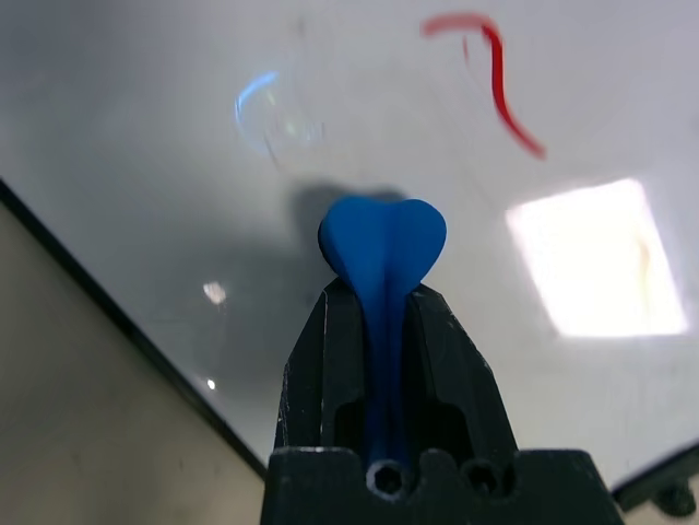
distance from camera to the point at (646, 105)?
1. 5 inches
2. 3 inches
1
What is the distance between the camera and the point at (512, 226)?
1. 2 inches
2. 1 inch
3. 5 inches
3
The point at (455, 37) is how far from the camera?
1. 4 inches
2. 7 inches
1
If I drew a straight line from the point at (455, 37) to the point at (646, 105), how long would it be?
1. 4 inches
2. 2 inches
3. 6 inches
2
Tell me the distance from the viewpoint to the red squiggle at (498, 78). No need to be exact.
4 inches
